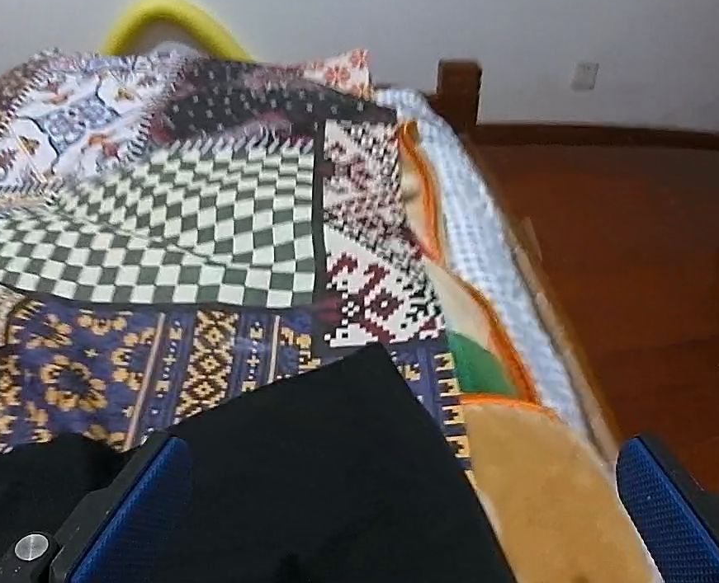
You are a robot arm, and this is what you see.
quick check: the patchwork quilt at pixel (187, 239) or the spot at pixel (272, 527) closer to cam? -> The spot at pixel (272, 527)
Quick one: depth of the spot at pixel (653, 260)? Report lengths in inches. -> About 47.0 in
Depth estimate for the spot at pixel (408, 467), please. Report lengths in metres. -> About 0.237 m
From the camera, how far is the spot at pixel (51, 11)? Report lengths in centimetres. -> About 111.1 cm
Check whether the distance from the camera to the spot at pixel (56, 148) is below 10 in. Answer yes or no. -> No
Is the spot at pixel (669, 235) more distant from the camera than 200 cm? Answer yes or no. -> No
